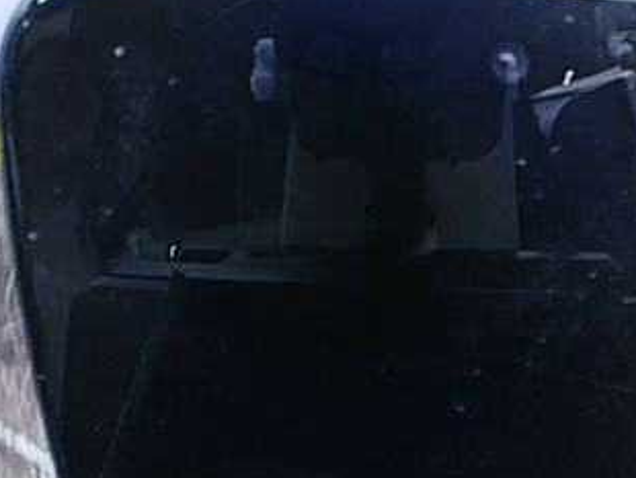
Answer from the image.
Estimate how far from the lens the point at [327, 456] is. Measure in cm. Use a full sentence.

The range from the camera to the point at [327, 456] is 6.5 cm.

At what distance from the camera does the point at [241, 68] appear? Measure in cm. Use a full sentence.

The distance between the camera and the point at [241, 68] comes out to 5.3 cm.

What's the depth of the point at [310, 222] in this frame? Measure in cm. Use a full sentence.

The range from the camera to the point at [310, 222] is 5.7 cm.

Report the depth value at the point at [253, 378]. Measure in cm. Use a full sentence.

The camera is separated from the point at [253, 378] by 6.3 cm.

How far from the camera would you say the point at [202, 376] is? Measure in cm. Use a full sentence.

Measured from the camera, the point at [202, 376] is 6.3 cm away.

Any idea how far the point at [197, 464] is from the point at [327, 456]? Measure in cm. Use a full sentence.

In the real scene, the point at [197, 464] and the point at [327, 456] are separated by 1.3 cm, point to point.

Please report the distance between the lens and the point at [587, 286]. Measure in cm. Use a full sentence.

Relative to the camera, the point at [587, 286] sits at a depth of 5.6 cm.

